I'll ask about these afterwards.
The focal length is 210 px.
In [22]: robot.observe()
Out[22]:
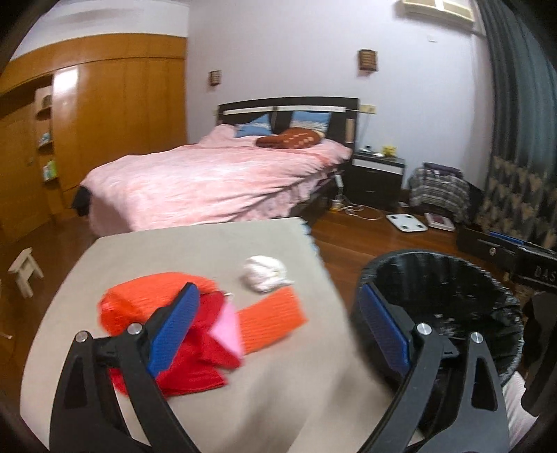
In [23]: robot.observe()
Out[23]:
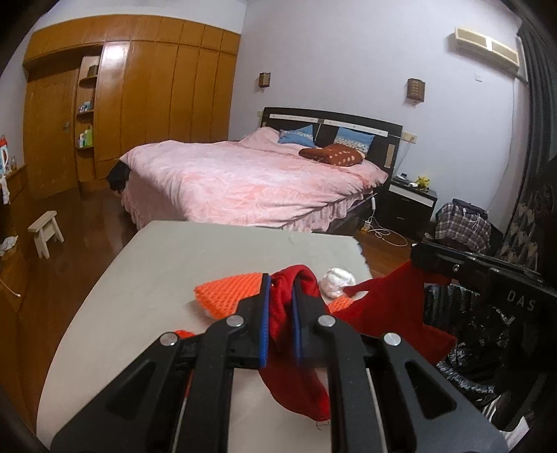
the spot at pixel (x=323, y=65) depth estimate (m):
2.1
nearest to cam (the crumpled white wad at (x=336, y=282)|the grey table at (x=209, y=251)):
crumpled white wad
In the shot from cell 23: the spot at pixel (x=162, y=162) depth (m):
1.0
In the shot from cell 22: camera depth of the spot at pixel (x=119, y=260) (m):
0.4
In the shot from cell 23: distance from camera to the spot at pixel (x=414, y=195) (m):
1.7
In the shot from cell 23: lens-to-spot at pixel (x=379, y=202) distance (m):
1.9
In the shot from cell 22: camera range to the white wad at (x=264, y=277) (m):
0.3
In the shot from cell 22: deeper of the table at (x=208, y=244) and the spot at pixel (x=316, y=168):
spot at pixel (x=316, y=168)
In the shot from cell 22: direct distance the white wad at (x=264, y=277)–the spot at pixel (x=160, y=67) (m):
3.8
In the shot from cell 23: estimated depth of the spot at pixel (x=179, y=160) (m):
1.1
